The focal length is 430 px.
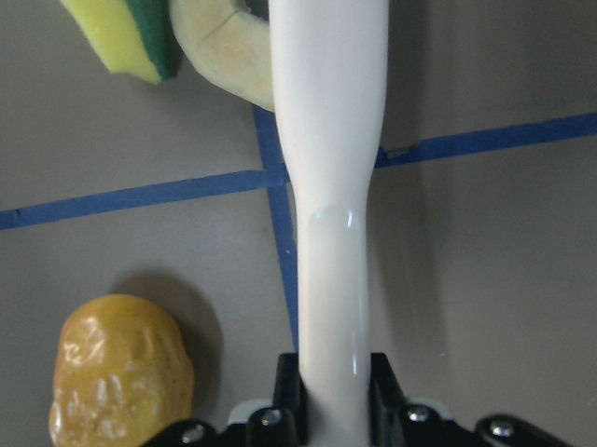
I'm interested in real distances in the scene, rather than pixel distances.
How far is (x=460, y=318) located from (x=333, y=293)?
0.110 m

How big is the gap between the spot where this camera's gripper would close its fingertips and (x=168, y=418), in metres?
0.088

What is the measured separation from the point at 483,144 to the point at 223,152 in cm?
12.2

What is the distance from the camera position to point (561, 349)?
0.214 m

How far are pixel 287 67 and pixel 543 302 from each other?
0.167 metres

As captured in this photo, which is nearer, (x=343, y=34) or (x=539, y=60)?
(x=343, y=34)

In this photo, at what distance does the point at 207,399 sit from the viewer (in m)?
0.236

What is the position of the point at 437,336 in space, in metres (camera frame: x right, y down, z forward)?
(0.069, 0.056, 0.218)

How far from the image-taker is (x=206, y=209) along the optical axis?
0.216 meters

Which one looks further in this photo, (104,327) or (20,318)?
(20,318)

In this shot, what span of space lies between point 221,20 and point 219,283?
0.404 feet

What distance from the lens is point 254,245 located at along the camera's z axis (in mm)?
218

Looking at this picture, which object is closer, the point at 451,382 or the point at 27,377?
the point at 451,382

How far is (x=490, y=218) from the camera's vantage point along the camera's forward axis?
0.205 metres

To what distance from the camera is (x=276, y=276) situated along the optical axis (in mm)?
220

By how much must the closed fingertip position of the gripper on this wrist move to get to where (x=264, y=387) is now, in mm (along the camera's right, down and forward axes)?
(-31, 29, 71)

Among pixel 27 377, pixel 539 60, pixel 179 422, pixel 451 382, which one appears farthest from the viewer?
pixel 27 377

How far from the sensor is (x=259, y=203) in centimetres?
21.3

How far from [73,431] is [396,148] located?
0.631 feet

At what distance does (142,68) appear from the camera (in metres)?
0.188

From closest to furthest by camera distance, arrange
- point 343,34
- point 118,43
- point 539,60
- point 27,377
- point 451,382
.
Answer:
1. point 343,34
2. point 118,43
3. point 539,60
4. point 451,382
5. point 27,377

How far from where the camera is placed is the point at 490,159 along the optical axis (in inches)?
7.89

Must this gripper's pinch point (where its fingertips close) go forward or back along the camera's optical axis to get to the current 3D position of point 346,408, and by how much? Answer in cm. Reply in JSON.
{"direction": "back", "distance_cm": 2.9}

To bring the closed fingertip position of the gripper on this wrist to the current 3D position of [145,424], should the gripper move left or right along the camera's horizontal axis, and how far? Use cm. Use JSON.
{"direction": "left", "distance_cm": 8.0}

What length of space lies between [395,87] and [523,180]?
7.4cm

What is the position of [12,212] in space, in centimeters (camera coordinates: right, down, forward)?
(-15.1, -0.7, 22.7)

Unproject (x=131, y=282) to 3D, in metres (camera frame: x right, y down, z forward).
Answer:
(-0.088, 0.030, 0.228)
